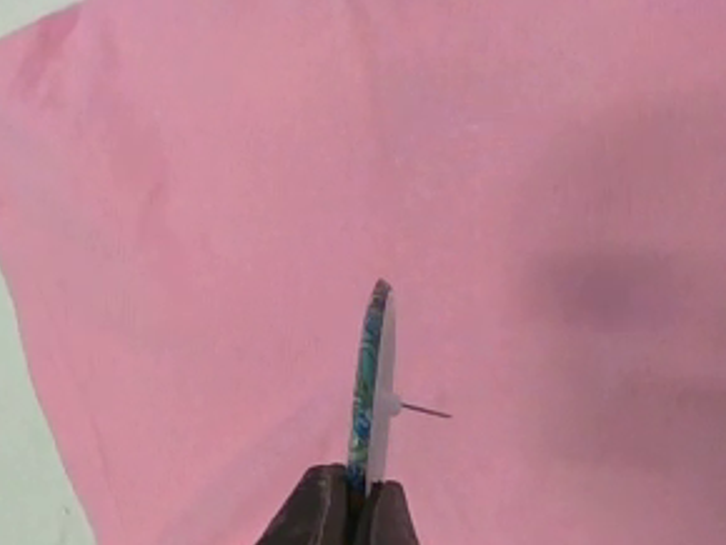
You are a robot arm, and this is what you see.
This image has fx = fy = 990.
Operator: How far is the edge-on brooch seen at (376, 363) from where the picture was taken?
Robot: The depth is 0.140m.
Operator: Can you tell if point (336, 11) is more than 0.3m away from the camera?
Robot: No.
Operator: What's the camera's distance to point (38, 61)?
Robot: Roughly 0.295m from the viewpoint.
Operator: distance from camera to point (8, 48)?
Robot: Depth: 0.299m.
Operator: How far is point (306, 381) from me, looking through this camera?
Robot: It's roughly 0.248m from the lens.
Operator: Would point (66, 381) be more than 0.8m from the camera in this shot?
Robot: No.
